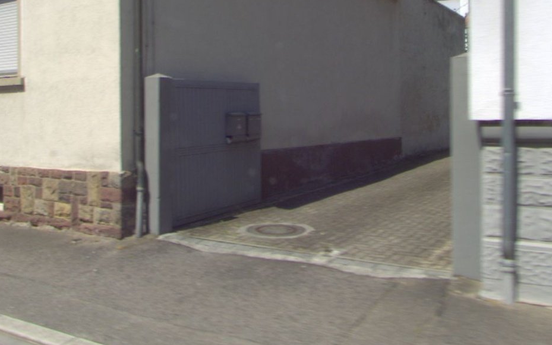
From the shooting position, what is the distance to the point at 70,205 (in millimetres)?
7271

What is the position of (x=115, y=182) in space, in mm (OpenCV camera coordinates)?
(-1899, 121, 6797)

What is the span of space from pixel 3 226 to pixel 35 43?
2.45 meters

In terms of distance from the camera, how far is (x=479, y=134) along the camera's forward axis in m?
5.13

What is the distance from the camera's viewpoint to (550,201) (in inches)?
181

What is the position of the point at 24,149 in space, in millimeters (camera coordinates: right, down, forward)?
(-3419, -296, 7683)

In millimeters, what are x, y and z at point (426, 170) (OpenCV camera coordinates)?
(3477, -67, 13876)

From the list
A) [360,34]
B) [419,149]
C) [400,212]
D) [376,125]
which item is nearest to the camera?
[400,212]

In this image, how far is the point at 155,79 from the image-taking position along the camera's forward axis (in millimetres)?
6848

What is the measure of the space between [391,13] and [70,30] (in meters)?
9.81

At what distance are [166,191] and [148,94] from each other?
1.15 metres

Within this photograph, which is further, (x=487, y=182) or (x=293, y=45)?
(x=293, y=45)

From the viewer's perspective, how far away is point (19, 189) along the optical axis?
25.3 ft

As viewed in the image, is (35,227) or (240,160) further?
(240,160)

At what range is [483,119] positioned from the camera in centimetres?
473

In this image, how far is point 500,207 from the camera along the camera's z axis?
4.81 m

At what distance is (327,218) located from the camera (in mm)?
8192

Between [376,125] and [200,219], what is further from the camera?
[376,125]

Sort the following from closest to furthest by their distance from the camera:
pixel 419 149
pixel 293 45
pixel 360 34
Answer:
pixel 293 45 → pixel 360 34 → pixel 419 149

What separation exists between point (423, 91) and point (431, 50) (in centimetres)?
153

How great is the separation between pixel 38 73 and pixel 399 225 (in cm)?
509

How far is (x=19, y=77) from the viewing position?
7.57 metres

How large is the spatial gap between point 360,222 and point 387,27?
813cm
